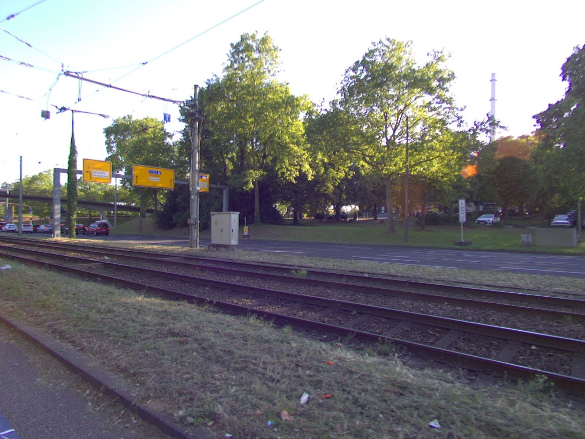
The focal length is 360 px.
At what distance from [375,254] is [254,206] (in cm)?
2836

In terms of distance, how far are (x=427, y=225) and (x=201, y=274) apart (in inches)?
1748

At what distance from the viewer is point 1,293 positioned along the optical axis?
20.5 ft

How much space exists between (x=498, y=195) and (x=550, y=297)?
58.6m

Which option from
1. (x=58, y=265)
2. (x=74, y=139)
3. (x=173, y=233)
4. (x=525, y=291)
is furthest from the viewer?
(x=173, y=233)

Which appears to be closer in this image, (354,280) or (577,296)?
(577,296)

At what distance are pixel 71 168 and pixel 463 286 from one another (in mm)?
28443

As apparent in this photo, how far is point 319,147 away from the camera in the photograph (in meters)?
30.3

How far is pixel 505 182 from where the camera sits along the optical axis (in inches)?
2328

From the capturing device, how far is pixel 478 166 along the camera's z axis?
29736 mm

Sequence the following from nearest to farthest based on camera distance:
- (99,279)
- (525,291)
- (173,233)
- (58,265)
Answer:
(525,291), (99,279), (58,265), (173,233)

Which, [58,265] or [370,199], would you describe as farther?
[370,199]

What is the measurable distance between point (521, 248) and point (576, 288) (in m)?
16.9

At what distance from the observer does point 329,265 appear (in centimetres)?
1225

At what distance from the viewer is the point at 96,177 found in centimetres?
3143

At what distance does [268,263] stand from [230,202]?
34984 mm

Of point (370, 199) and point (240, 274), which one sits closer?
point (240, 274)

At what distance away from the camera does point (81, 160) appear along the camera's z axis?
3013cm

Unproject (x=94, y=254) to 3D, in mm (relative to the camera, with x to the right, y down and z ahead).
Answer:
(-9551, 1635, 16996)

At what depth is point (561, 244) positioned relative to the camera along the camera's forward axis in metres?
23.4

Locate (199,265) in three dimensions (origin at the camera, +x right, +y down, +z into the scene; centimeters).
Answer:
(-350, 168, 1346)

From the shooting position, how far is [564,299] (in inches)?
295

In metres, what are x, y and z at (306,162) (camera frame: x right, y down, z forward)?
(1.57, -6.33, 42.32)
